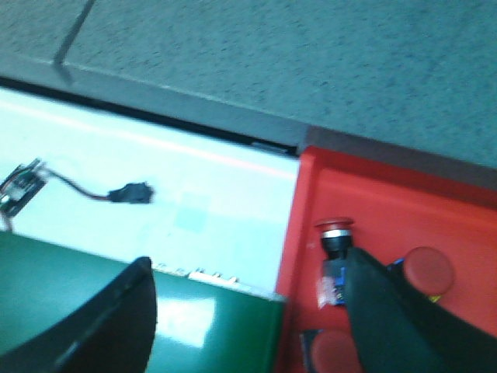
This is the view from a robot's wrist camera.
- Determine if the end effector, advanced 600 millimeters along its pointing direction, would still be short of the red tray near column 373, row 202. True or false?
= false
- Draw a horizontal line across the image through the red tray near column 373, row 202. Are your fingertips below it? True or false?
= true
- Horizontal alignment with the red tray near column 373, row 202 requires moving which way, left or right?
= right
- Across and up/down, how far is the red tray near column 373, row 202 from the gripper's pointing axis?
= right by 127 millimeters, then down by 93 millimeters
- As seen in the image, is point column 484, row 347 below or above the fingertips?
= below
